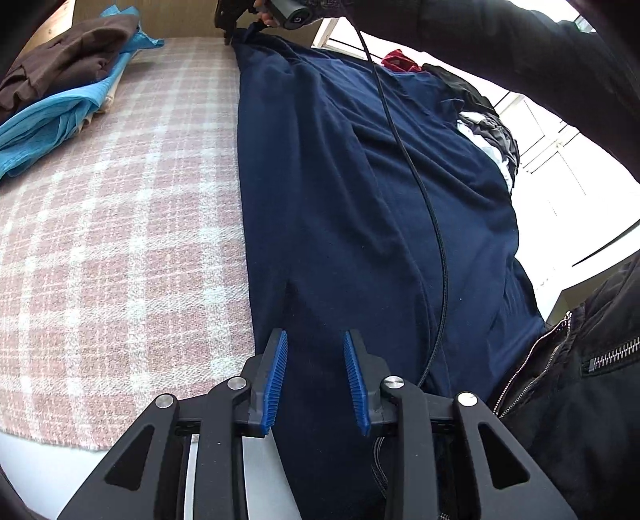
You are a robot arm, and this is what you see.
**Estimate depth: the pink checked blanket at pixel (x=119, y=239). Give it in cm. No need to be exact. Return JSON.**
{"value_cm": 11}

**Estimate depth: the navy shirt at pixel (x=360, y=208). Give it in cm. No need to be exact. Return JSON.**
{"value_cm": 18}

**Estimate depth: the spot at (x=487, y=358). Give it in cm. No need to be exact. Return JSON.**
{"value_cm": 18}

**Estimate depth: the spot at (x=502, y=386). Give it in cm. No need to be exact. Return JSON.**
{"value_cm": 18}

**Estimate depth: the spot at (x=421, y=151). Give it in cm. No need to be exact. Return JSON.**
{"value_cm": 28}

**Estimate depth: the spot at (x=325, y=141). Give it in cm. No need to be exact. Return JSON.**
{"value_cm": 20}

